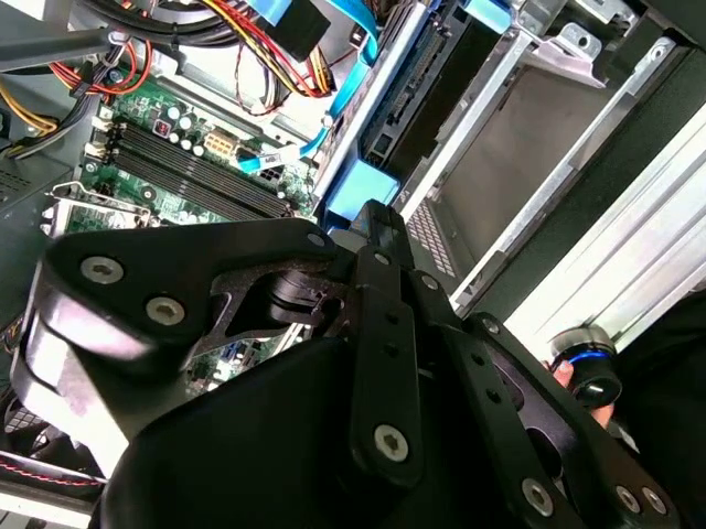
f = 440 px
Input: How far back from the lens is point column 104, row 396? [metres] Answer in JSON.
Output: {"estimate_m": 0.065}
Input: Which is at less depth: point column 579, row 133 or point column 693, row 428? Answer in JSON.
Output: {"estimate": "point column 579, row 133"}
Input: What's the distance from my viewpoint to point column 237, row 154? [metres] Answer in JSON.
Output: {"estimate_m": 0.309}
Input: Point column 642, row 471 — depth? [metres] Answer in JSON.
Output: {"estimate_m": 0.093}
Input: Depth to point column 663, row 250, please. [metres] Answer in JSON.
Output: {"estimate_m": 0.384}
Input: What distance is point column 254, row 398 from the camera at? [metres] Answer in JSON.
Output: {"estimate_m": 0.070}
